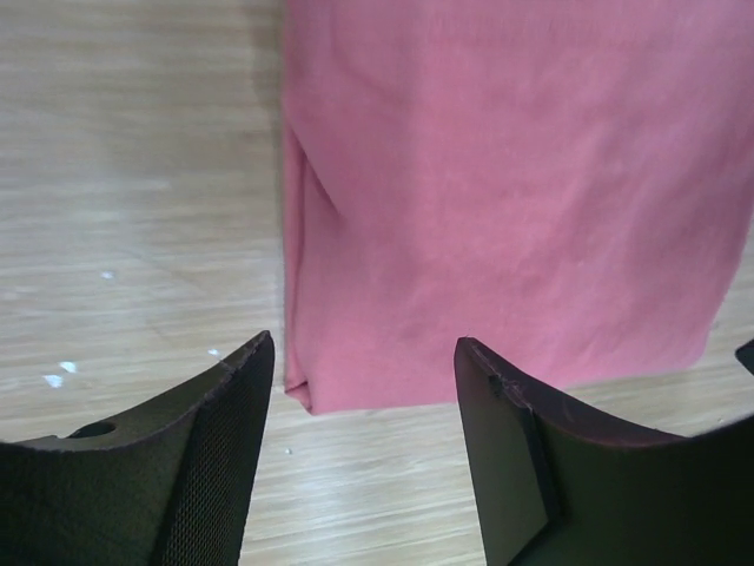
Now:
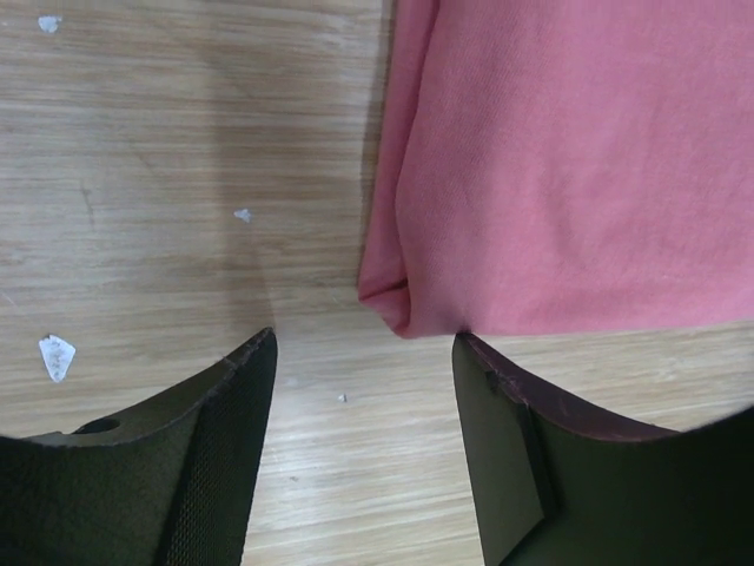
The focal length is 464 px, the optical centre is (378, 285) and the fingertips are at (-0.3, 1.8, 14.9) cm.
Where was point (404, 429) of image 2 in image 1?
[335, 470]
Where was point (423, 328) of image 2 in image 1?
[322, 408]
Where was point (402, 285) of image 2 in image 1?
[305, 384]
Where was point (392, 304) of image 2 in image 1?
[304, 394]
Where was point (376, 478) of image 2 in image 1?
[322, 502]
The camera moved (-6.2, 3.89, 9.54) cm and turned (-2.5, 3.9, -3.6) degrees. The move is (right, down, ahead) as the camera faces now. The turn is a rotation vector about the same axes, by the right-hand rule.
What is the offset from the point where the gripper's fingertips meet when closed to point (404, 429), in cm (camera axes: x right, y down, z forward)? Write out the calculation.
Match in image 1: (335, 470)
Lens distortion: small
Corrected for the turn = (335, 470) rotated by (2.5, -3.9, 3.6) degrees = (293, 445)
Disparity in x = 293 - 404 = -111 px
Pixels from centre = 293 - 378 = -85 px
Depth = (focal length × move right - pixels from centre × move ahead) / disparity = (464 × (-6.2) - (-85) × 9.54) / (-111) = (-2876.8 - (-810.9)) / (-111) = -2065.9 / (-111) = 18.6 cm
Right of the camera = (x - centre x) × depth / focal length = (404 - 378) × 18.6 / 464 = 1.0 cm
Down from the camera = (y - centre y) × depth / focal length = (429 - 285) × 18.6 / 464 = 5.8 cm
From the fingertips = (right, down, depth) - fingertips = (1.0, 5.8, 18.6) - (-0.3, 1.8, 14.9) = (1.3, 4.0, 3.7) cm
Is that point where the fingertips would close? no
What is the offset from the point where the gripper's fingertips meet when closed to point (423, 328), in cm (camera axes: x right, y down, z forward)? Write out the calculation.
Match in image 1: (322, 408)
Lens distortion: small
Corrected for the turn = (322, 408) rotated by (2.5, -3.9, 3.6) degrees = (283, 383)
Disparity in x = 283 - 423 = -140 px
Pixels from centre = 283 - 378 = -95 px
Depth = (focal length × move right - pixels from centre × move ahead) / disparity = (464 × (-6.2) - (-95) × 9.54) / (-140) = (-2876.8 - (-906.3)) / (-140) = -1970.5 / (-140) = 14.1 cm
Right of the camera = (x - centre x) × depth / focal length = (423 - 378) × 14.1 / 464 = 1.4 cm
Down from the camera = (y - centre y) × depth / focal length = (328 - 285) × 14.1 / 464 = 1.3 cm
From the fingertips = (right, down, depth) - fingertips = (1.4, 1.3, 14.1) - (-0.3, 1.8, 14.9) = (1.7, -0.5, -0.8) cm
Is that point where the fingertips would close? yes
